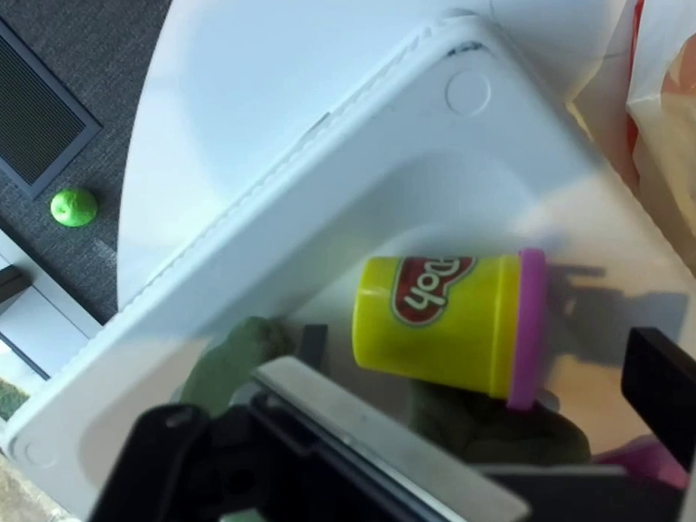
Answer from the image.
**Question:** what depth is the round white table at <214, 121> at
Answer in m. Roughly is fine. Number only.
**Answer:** 0.35

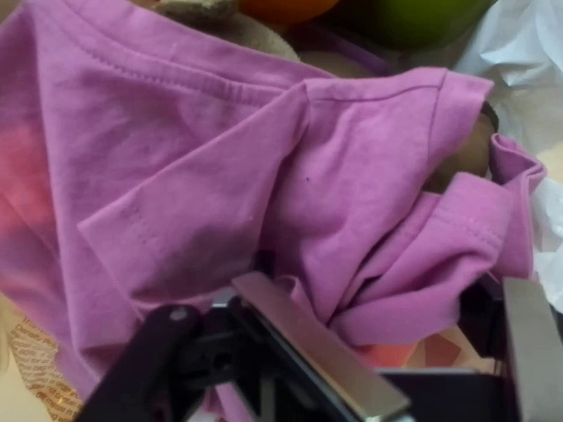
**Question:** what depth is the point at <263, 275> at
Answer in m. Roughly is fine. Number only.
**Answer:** 0.13

